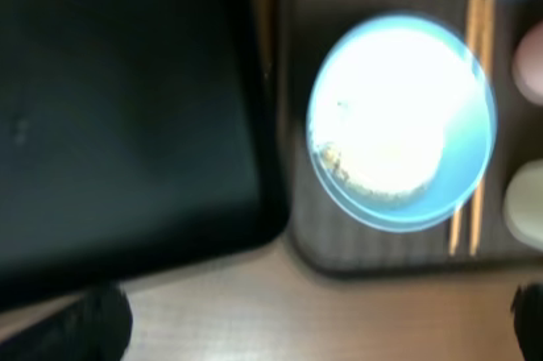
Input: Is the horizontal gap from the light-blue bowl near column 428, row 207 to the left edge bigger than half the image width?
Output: yes
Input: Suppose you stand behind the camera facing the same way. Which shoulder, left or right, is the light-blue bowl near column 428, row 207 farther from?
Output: left
